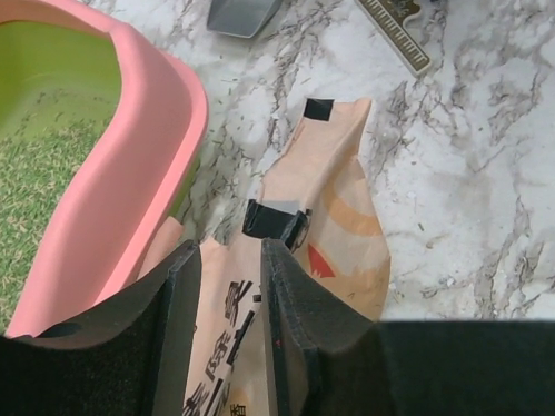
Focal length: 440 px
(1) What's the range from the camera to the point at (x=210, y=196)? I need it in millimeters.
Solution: 407
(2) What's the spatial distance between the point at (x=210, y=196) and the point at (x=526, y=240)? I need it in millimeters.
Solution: 272
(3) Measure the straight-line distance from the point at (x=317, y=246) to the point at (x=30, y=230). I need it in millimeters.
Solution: 290
